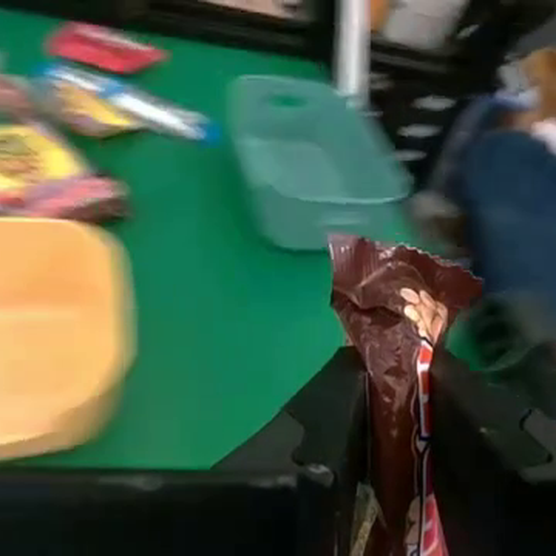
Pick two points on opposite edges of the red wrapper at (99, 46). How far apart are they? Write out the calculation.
True size: about 8.9 cm
Edge pixels: (54, 34), (153, 62)
Size in the image = sqrt((153 - 54)^2 + (62 - 34)^2) = 103 px
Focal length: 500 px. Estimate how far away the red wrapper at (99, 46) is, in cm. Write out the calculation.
Distance from the camera = focal length * true size / size in the image = 500 * 8.9 / 103 = 43.2 cm
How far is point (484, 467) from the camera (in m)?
0.064
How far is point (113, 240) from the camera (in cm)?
32.3
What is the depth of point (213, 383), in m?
0.277
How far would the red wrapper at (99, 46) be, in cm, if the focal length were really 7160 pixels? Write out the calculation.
Distance from the camera = focal length * true size / size in the image = 7160 * 8.9 / 103 = 618.7 cm
